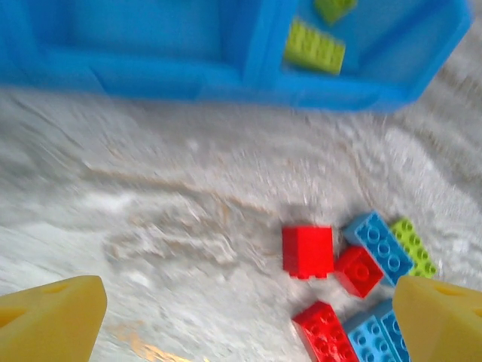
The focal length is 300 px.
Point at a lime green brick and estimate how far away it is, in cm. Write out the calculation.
Pixel: (312, 49)
Endpoints: (310, 69), (320, 31)
Span in the image = √((320 - 310)² + (69 - 31)²) = 39 px
Actual span ≈ 3.7 cm
Depth = focal length · actual span / span in the image = 300 · 3.7 / 39 = 28.5 cm
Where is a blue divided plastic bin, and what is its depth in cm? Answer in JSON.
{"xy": [171, 49], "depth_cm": 26.3}
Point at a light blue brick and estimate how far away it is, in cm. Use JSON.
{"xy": [369, 231], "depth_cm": 27.2}
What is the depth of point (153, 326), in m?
0.223
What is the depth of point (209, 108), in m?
0.267
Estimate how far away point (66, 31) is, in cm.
23.1
